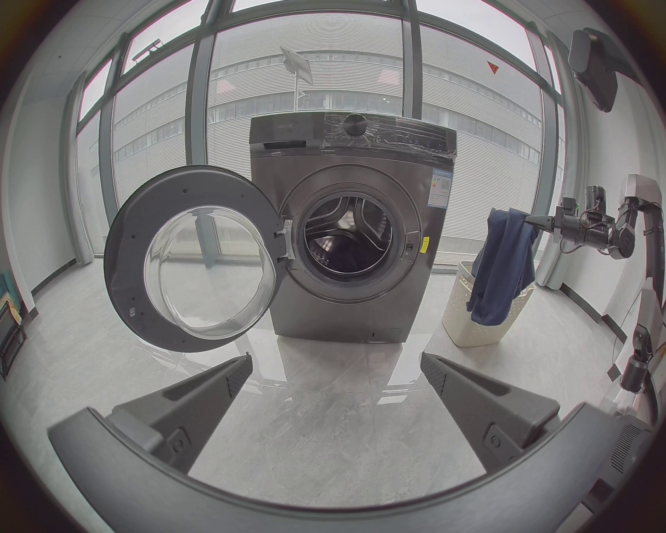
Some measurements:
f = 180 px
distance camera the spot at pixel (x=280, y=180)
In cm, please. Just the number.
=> 46.9
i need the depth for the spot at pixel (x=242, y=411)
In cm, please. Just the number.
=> 46.0
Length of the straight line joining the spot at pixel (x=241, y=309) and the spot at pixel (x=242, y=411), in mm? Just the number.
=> 375
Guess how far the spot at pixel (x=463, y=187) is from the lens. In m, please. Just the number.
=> 1.117
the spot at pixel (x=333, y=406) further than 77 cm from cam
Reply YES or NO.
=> NO
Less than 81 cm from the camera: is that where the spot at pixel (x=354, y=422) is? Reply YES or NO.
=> YES
